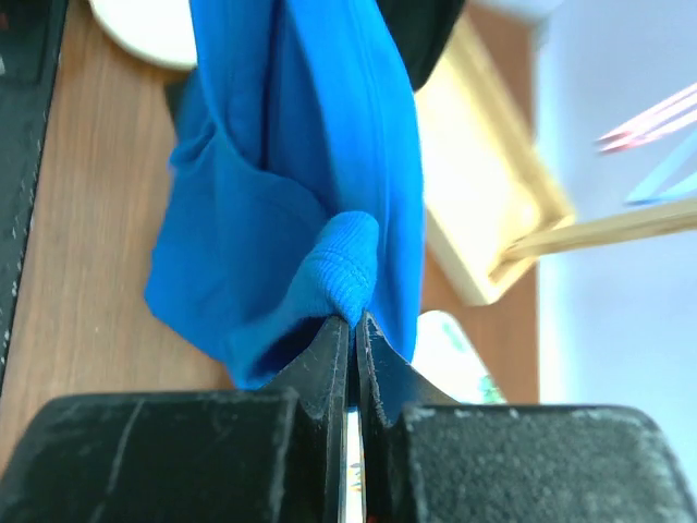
Depth reading at the point at (465, 158)? Roughly is fine. -> about 27 inches
From this vantage point, how far off is the point at (373, 93)? Roughly is fine. -> about 6 inches
At what distance from the camera does the point at (459, 77) appear? Roughly is fine. -> about 27 inches
